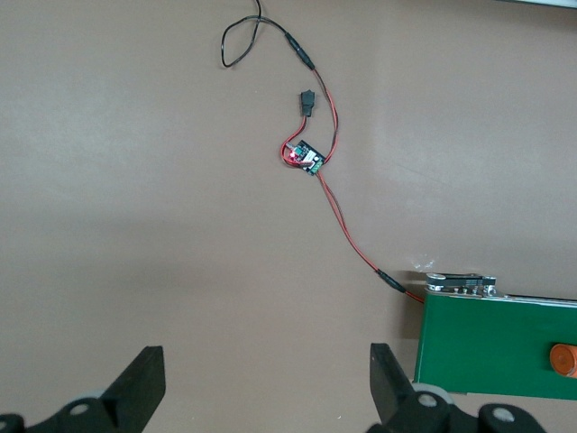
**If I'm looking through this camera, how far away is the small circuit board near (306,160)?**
55 cm

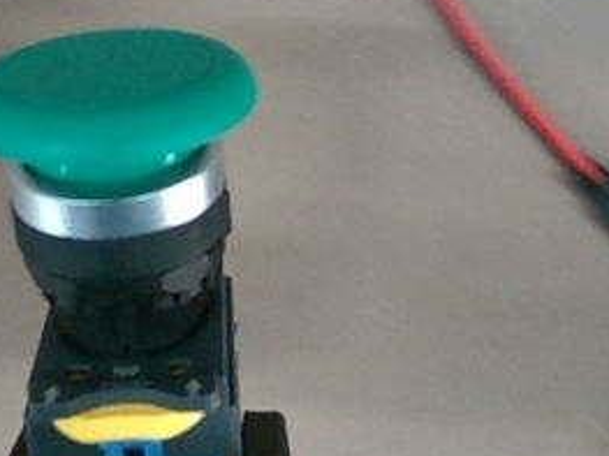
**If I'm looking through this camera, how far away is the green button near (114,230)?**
11 cm

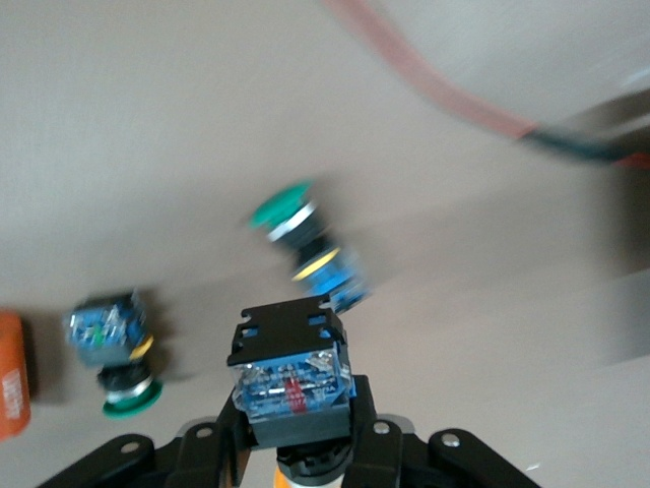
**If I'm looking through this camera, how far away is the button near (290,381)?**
12 cm

